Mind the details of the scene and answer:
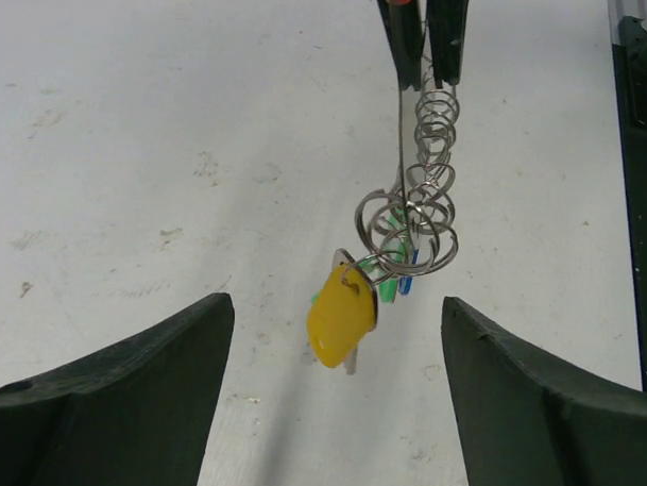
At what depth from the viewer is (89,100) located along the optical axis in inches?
16.14

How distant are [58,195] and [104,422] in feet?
1.076

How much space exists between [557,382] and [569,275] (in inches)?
12.09

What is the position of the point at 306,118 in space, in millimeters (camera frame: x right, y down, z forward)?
(-15, -111, 416)

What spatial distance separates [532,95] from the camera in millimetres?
457

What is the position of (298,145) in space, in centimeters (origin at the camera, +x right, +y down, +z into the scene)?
(-2.1, -8.4, 39.8)

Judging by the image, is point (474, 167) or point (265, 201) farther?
point (474, 167)

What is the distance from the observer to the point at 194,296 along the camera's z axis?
0.317m

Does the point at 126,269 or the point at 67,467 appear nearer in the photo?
the point at 67,467

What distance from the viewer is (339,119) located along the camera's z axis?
0.419 m

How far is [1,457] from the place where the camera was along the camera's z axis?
56 millimetres

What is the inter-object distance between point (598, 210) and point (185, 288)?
34.3 centimetres

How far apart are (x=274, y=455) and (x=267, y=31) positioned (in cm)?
40.5

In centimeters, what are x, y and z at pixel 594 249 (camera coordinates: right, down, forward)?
(22.0, 0.5, 35.9)

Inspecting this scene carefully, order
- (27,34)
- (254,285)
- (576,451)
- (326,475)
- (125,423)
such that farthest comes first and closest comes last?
(27,34)
(254,285)
(326,475)
(125,423)
(576,451)

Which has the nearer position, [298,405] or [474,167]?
[298,405]

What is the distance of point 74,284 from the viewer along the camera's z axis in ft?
1.039

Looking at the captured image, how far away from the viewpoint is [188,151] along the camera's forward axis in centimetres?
38.6

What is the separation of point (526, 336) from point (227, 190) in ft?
0.814

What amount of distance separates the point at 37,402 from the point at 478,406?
0.086m

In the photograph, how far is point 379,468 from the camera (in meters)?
0.265

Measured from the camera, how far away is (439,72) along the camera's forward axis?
0.148 metres

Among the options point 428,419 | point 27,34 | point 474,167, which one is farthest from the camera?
point 27,34
